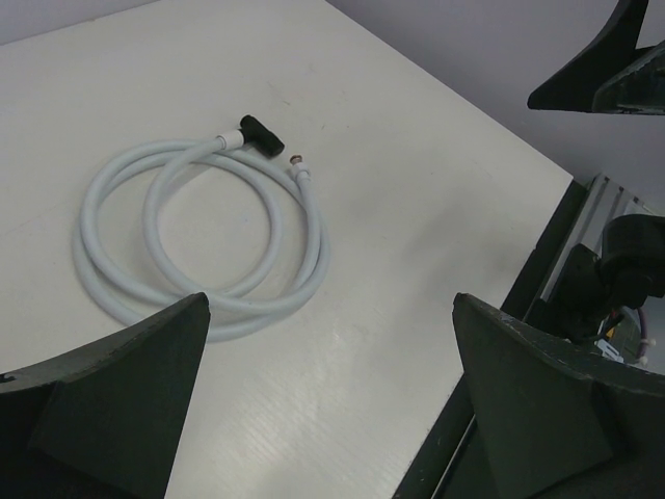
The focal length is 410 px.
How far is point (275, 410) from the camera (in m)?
0.374
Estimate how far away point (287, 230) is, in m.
0.484
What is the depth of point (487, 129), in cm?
70.3
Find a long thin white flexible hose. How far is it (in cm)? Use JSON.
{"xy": [171, 155], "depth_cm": 48.8}
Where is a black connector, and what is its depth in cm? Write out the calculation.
Pixel: (255, 134)
Edge pixels: (240, 121), (279, 154)
Size in the image = √((279 − 240)² + (154 − 121)²) = 51 px
Real size ≈ 6.5 cm
Depth = focal length × real size / size in the image = 410 × 6.5 / 51 = 52.3 cm
